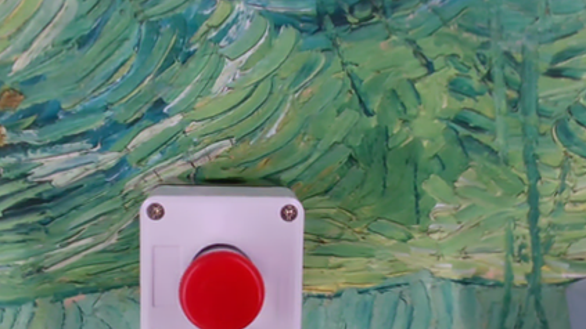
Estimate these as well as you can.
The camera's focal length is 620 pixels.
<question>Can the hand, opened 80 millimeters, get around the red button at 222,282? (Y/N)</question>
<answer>Y</answer>
